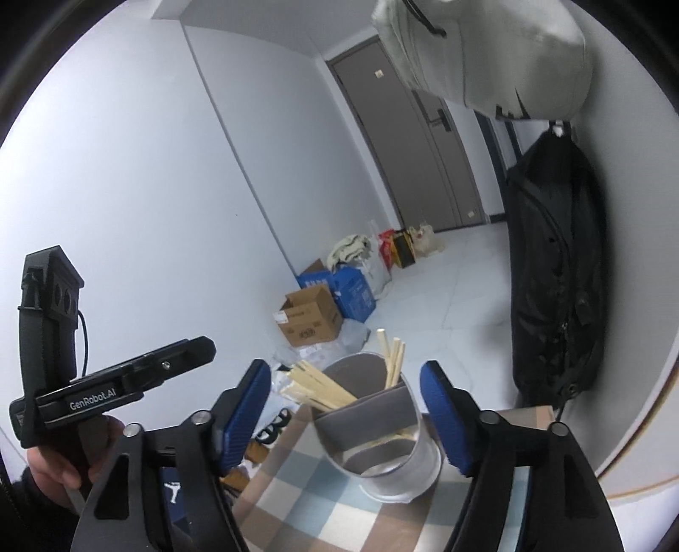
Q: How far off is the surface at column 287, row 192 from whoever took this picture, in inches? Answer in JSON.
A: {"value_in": 58.4}
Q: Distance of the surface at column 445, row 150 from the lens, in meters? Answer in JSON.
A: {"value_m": 1.895}
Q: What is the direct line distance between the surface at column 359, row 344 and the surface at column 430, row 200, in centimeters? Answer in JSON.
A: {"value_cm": 165.8}
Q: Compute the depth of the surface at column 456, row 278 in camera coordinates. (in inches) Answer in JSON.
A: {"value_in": 59.0}
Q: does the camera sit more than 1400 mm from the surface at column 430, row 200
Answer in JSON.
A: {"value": true}
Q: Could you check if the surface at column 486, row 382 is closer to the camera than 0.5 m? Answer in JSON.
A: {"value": false}
